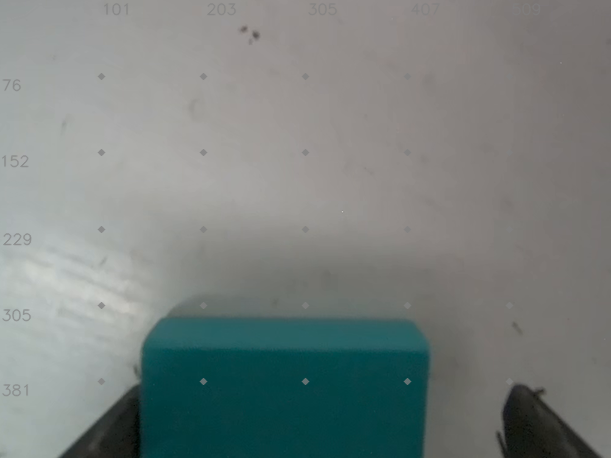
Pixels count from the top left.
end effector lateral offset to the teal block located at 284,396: Left: 1.2 cm.
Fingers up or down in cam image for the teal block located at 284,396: Up.
